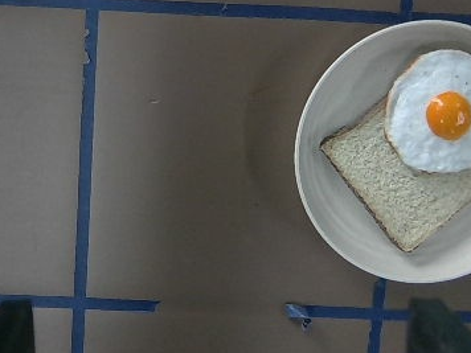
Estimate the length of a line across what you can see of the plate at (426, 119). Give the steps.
Physical size ≈ 20.2 cm
Endpoints: (426, 20), (426, 282)
Apparent size = 282 - 20 = 262 px
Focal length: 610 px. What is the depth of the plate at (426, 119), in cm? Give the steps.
Depth = focal length × physical size / apparent size = 610 × 20.2 / 262 = 47.0 cm
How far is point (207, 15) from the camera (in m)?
0.474
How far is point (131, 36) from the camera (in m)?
0.475
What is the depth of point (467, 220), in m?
0.487
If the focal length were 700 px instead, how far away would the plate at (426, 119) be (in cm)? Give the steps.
Depth = focal length × physical size / apparent size = 700 × 20.2 / 262 = 54.0 cm
